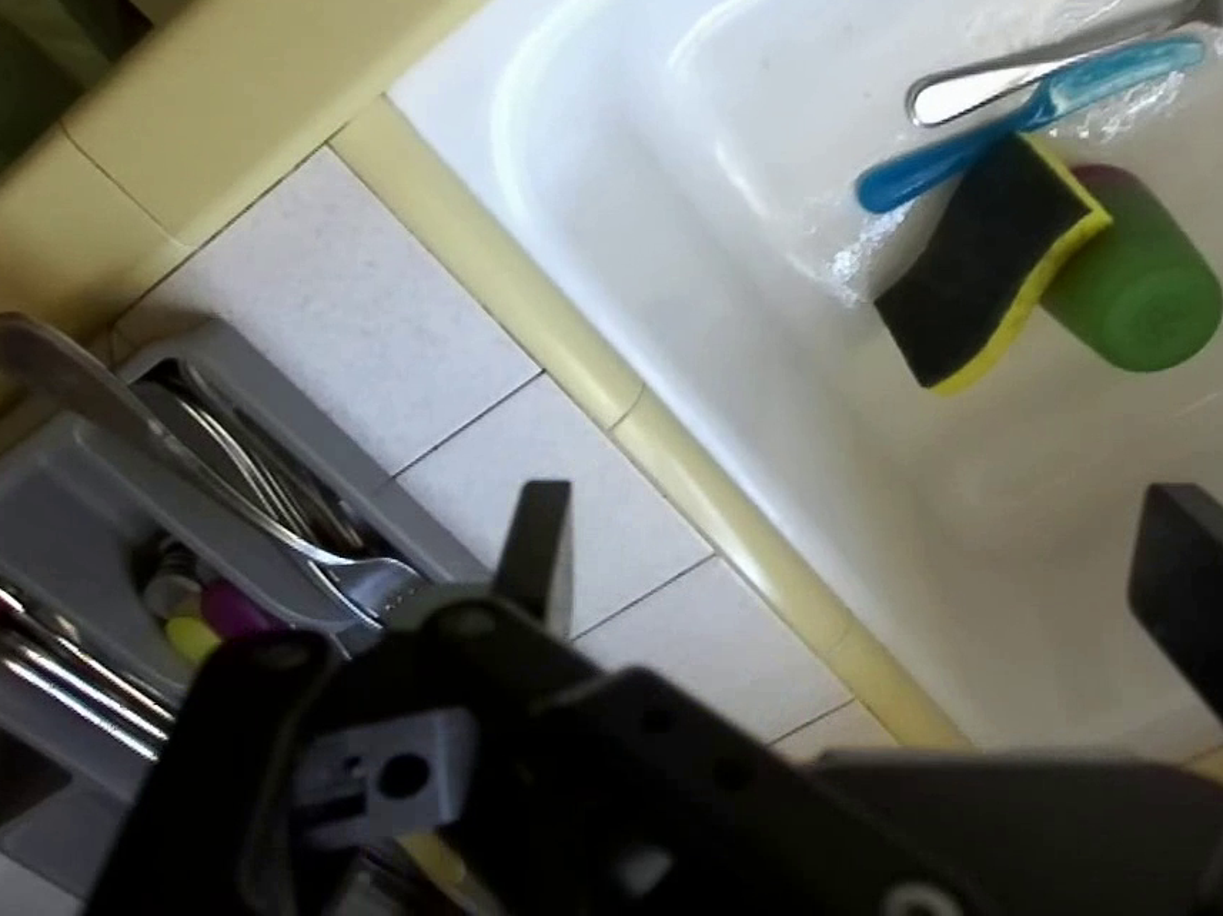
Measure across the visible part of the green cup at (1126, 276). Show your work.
Real size ~ 6.6 cm
Opposite edges: (1073, 334), (1177, 222)
Apparent size = sqrt((1177 - 1073)**2 + (334 - 222)**2) = 153 px
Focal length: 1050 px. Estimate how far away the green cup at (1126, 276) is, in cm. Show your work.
Distance from the camera = focal length * real size / apparent size = 1050 * 6.6 / 153 = 45.3 cm
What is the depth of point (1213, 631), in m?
0.14
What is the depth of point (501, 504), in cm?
41.4
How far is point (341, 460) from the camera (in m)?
0.36
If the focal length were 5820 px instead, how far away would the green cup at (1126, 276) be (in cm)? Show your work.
Distance from the camera = focal length * real size / apparent size = 5820 * 6.6 / 153 = 251.1 cm
